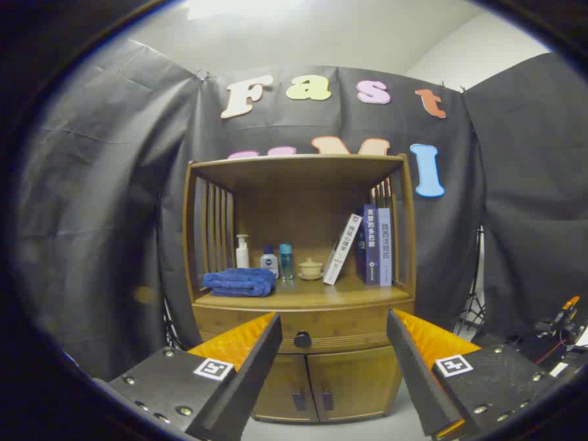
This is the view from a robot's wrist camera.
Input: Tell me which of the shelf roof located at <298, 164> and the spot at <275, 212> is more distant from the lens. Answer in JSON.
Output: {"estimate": "spot at <275, 212>"}
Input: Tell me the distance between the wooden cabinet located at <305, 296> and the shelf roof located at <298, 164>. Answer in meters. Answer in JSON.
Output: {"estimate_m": 0.398}
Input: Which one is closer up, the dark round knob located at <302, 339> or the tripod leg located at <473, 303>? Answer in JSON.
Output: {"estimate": "dark round knob"}
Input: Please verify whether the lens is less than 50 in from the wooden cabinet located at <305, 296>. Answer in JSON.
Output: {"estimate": true}
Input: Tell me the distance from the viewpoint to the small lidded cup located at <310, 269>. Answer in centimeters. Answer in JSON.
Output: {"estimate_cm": 71.3}
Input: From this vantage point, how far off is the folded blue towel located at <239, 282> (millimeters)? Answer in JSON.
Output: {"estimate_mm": 529}
